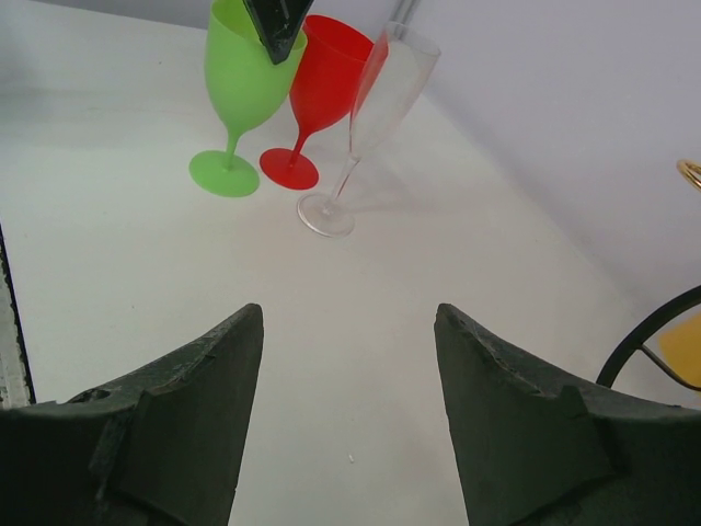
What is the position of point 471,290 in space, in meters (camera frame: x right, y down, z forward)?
(0.141, 0.034, 0.513)

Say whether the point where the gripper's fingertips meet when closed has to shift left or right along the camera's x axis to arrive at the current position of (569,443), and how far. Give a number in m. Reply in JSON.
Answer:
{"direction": "right", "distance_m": 0.032}

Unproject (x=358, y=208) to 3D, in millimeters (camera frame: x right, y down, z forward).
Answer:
(6, -66, 526)

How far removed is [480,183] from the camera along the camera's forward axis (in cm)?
70.4

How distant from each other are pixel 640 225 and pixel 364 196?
42.9 cm

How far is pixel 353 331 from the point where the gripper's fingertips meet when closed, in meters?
0.256

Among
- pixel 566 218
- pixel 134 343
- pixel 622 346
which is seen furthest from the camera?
pixel 566 218

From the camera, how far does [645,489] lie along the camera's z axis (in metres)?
0.049

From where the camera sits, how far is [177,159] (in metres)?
0.453

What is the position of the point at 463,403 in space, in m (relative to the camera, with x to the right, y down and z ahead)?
(0.029, 0.037, 0.113)

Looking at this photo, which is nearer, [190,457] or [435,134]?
[190,457]

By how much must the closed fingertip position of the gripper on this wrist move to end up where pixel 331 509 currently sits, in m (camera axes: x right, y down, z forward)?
(-0.014, 0.153, 0.144)

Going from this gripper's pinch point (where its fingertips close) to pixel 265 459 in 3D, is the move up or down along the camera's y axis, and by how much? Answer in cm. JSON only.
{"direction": "down", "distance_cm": 12.0}

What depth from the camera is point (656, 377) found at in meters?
0.552

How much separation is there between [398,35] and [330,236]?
20.8cm

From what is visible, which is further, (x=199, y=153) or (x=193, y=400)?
(x=199, y=153)

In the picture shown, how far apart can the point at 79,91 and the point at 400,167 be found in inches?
16.01

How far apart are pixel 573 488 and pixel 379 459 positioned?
0.294m

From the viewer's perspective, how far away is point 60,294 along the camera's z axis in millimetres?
312

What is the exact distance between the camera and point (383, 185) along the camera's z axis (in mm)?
582

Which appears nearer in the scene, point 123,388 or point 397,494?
point 123,388

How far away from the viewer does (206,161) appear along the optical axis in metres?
0.465

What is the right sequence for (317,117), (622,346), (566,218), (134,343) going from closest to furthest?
(134,343)
(622,346)
(317,117)
(566,218)

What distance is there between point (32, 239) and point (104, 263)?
0.055 meters

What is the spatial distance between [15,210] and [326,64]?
29.0cm

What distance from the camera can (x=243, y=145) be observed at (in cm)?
51.4

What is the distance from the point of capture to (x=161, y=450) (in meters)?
0.069
